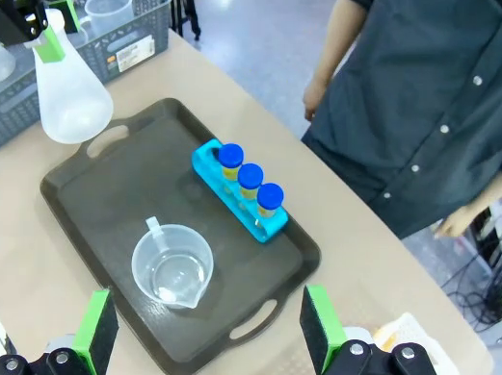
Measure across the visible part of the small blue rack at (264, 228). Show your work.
Real size ≈ 17.1 cm
Edges: (197, 149), (277, 231)
Size in pixels = √((277 - 197)² + (231 - 149)²) = 115 px
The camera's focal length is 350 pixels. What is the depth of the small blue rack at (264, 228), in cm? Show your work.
Depth = focal length × real size / size in pixels = 350 × 17.1 / 115 = 52.0 cm
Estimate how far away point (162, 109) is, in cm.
61.3
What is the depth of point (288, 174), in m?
0.58
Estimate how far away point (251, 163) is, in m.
0.45
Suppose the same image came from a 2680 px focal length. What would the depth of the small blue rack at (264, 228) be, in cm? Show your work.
Depth = focal length × real size / size in pixels = 2680 × 17.1 / 115 = 398.5 cm
